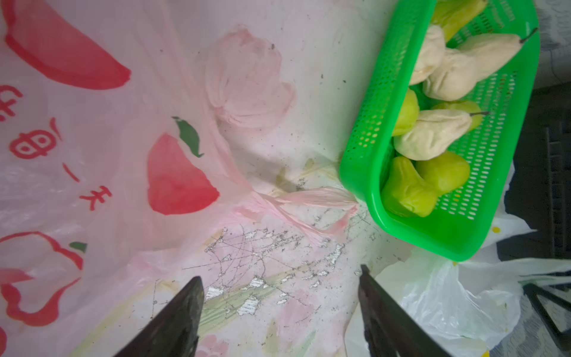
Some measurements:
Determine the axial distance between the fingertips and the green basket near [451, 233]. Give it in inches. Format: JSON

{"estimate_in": 7.0}

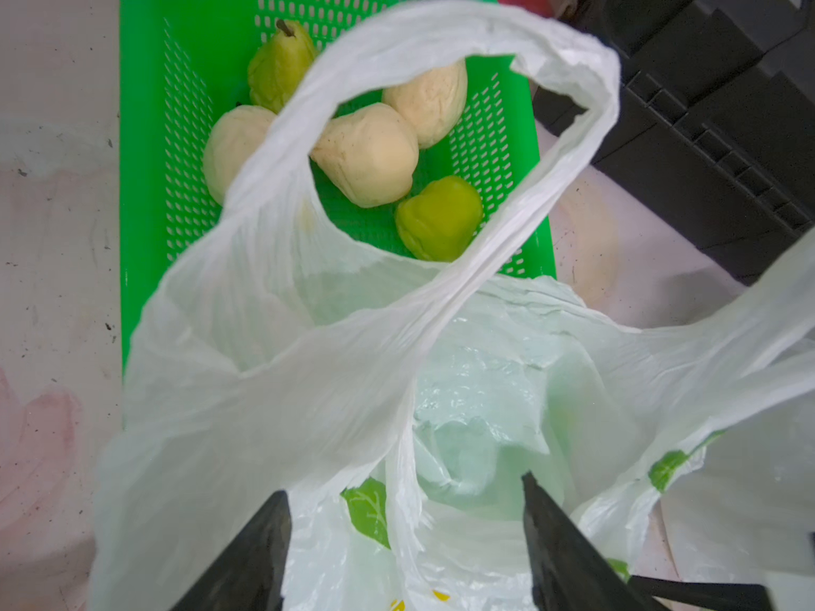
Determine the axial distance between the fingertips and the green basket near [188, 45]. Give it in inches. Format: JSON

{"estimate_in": 9.1}

